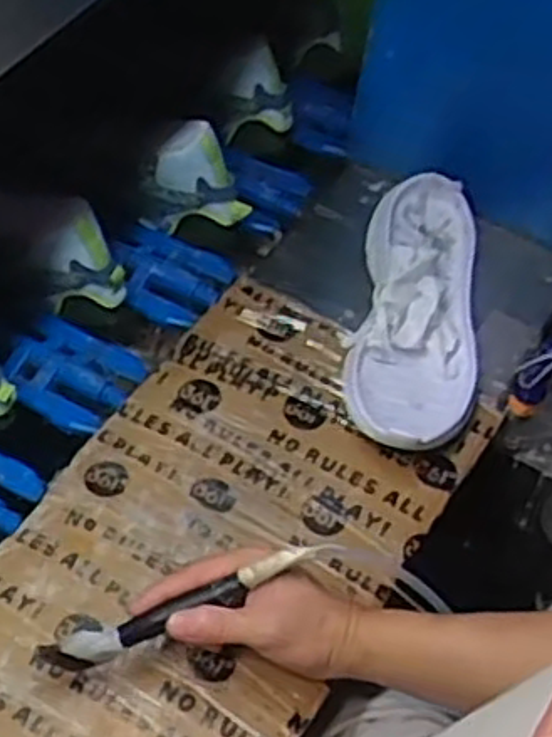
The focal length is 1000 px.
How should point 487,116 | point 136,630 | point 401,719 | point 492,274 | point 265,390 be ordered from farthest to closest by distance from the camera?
point 487,116 → point 492,274 → point 265,390 → point 401,719 → point 136,630

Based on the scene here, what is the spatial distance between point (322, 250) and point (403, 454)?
23.5 cm

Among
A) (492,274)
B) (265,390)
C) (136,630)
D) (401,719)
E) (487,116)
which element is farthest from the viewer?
(487,116)

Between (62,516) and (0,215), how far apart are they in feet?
1.006

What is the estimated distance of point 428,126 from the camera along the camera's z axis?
3.371 feet

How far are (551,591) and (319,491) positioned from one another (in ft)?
1.969

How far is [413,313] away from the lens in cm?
80.9

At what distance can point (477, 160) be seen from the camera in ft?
3.383

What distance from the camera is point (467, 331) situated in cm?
83.5

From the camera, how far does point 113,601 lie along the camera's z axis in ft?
2.193

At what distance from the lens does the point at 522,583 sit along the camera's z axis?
1.229m

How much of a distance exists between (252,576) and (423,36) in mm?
557

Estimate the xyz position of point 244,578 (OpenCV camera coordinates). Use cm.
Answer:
(-1.9, 12.9, 60.5)

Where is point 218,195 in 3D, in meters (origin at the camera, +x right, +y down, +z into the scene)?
(-0.052, -0.154, 0.909)

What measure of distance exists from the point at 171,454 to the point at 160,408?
0.042m

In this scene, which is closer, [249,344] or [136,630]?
[136,630]

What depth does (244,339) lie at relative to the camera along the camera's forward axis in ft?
2.725

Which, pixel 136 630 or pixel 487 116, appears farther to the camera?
pixel 487 116

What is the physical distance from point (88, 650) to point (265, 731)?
0.127 meters

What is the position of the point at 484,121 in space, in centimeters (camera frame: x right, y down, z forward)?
(19.8, -23.4, 100.4)

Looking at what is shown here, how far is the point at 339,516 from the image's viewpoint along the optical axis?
73.2 centimetres

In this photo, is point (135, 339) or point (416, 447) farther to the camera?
point (135, 339)

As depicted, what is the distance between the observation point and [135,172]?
0.932 meters
